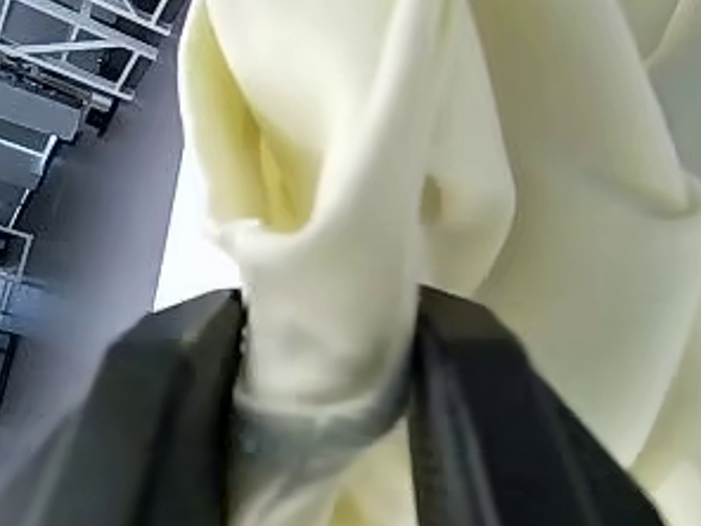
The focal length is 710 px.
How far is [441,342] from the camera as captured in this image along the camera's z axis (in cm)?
7.0

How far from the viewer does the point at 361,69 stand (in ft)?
0.252

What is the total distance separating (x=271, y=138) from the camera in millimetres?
90

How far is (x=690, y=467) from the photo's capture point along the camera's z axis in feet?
0.398

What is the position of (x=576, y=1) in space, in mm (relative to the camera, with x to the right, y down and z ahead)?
(32, -36, 101)

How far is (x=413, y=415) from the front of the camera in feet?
0.254

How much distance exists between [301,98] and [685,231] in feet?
0.209

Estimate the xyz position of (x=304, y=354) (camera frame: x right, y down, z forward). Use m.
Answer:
(-0.005, 0.010, 0.076)

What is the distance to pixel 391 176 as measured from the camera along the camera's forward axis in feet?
0.233

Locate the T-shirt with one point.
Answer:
[441,98]

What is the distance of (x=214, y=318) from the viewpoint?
0.076m

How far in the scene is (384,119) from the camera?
7.1cm
